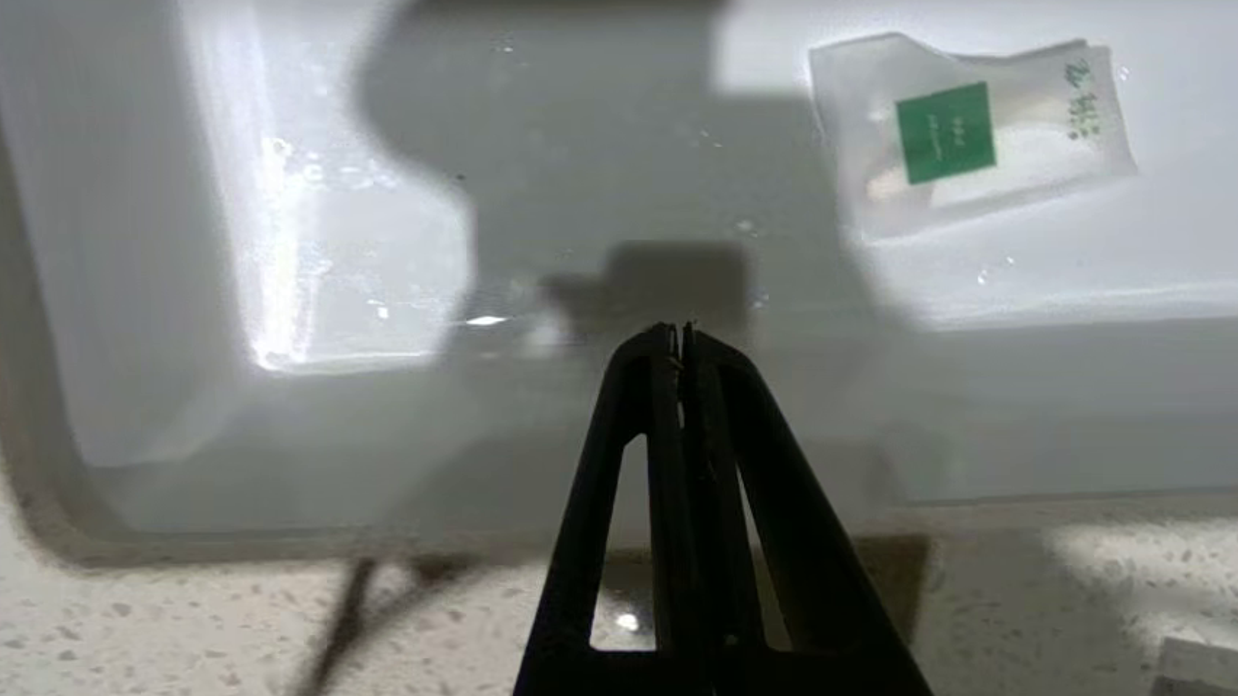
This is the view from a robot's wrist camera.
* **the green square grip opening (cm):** 2.9
